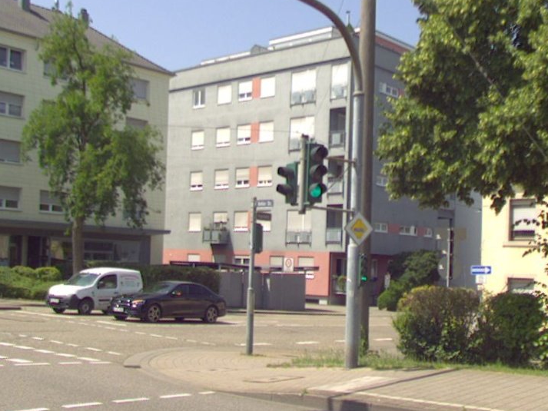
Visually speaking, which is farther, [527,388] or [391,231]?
[391,231]

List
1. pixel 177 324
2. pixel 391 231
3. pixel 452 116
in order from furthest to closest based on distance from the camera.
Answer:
pixel 391 231, pixel 177 324, pixel 452 116

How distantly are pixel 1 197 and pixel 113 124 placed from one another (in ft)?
28.7

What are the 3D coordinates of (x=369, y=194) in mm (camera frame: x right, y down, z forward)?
(2002, -208, 16220)

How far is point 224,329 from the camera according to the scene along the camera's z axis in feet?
90.9

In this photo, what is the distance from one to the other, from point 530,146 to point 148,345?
991 centimetres

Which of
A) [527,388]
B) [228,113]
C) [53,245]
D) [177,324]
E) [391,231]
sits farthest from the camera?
[228,113]

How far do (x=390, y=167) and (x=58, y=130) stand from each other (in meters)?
27.5

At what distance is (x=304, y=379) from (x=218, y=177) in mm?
56748

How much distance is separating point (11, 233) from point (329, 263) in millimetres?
23690

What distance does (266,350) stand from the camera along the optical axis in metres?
19.9

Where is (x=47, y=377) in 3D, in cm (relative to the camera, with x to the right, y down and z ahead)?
(-336, 247, 1120)

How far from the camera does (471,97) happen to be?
53.5 feet

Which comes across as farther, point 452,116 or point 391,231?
point 391,231

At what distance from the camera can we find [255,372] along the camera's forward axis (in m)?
13.0

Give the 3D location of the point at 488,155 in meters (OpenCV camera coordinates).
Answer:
(4.29, -0.96, 15.44)

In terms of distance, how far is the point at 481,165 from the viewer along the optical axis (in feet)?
52.7

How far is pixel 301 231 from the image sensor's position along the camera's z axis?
60.9 m

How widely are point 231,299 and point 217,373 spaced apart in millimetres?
32531

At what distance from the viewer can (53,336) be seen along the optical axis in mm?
19286

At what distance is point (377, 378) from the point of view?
35.4 feet

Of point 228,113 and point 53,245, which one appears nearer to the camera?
point 53,245

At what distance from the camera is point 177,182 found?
2804 inches
